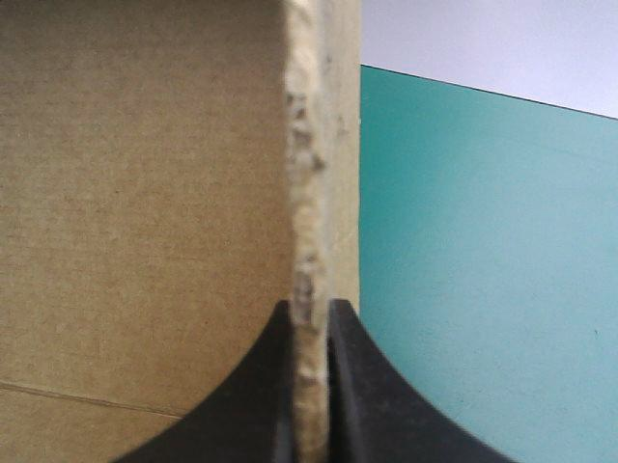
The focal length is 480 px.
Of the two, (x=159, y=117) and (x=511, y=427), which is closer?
(x=159, y=117)

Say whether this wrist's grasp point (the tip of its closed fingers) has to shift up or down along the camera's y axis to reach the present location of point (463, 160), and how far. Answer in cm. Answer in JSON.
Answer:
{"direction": "up", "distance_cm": 8.0}

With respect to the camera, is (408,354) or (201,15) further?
(408,354)

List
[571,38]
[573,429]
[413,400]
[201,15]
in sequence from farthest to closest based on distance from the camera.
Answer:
[571,38] > [573,429] > [201,15] > [413,400]

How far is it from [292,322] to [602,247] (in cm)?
39.3

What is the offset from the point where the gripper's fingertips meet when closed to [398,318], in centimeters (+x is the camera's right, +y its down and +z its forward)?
(7.8, 6.4, 29.6)

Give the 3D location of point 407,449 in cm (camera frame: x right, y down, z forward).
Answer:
(1.3, 3.1, 6.2)

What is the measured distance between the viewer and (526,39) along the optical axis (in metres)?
0.512

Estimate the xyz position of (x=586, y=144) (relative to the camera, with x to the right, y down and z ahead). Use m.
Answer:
(0.261, -0.061, 0.451)

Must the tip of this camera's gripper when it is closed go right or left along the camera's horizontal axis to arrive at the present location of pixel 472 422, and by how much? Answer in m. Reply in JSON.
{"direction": "right", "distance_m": 0.124}

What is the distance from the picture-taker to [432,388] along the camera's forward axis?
0.385 meters

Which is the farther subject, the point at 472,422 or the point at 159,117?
the point at 472,422

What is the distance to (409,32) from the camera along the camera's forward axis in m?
0.556

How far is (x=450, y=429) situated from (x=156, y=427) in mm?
168

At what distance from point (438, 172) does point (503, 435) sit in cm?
23.7

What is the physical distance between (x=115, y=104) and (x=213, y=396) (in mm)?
150

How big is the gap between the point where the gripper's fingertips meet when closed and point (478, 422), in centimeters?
30.4

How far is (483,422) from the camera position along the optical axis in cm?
36.5

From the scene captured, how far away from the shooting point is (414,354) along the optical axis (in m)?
0.401

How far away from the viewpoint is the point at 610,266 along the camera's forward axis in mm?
396

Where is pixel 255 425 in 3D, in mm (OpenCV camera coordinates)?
(-7, 31, 68)

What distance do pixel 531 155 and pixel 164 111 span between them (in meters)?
0.383

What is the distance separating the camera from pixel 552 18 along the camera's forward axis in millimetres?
516

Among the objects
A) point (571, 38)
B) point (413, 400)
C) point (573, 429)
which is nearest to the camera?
point (413, 400)

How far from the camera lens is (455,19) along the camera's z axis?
54.8 centimetres

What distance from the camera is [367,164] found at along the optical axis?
50.0 cm

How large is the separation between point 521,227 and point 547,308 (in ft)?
0.246
